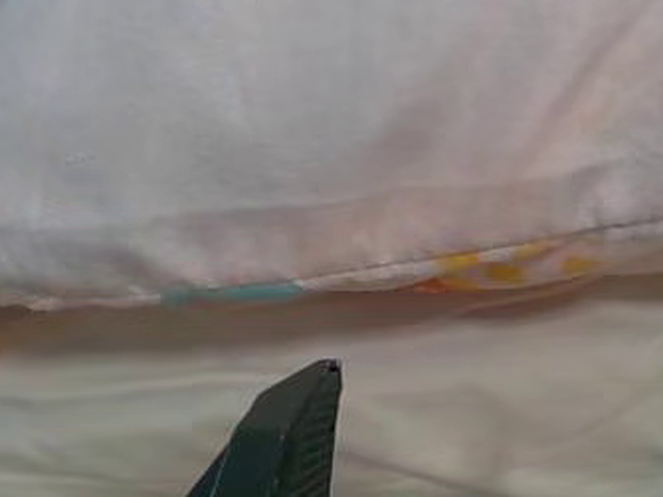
Can you measure pixel (598, 333) to pixel (92, 397)? (Unit: m)
0.160
Can you measure pixel (529, 139) to pixel (246, 462)? (Unit: m)
0.101
Can you measure pixel (369, 385) to pixel (6, 484)? (Unit: m)
0.134
What's the distance from my viewpoint to pixel (529, 139)? (Unit: m)
0.161
Does pixel (6, 484) or pixel (246, 462) sit farther from the camera?
pixel (6, 484)
please estimate depth for pixel (92, 397)
(Unit: m)
0.266
From where this photo was taken, how far away is pixel (598, 333)? (Unit: m)
0.225
